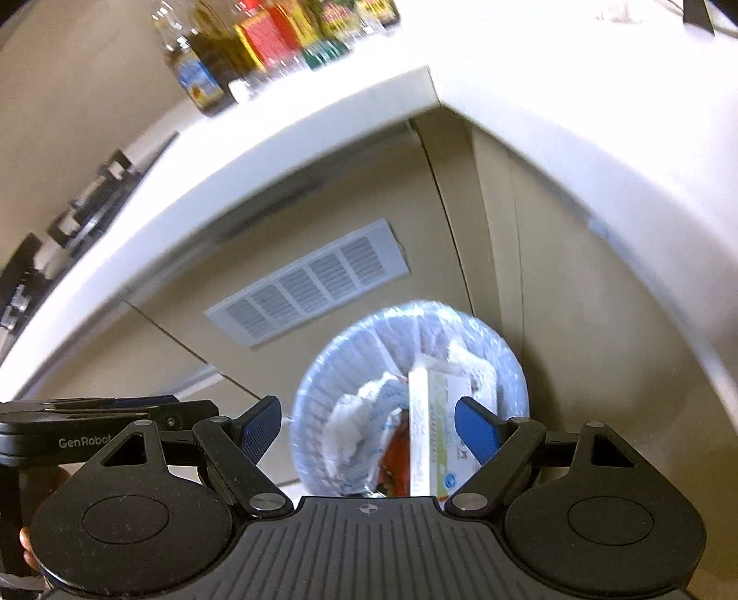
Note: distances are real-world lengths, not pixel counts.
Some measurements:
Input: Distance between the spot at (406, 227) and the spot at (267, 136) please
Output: 171 mm.
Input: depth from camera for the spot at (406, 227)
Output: 346 mm.
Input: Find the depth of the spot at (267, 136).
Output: 227 mm.
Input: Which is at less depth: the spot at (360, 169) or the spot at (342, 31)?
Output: The spot at (360, 169).
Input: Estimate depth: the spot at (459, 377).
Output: 328 mm.
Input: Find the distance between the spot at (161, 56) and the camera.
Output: 502 mm.
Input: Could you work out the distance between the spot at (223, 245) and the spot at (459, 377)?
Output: 264 mm.
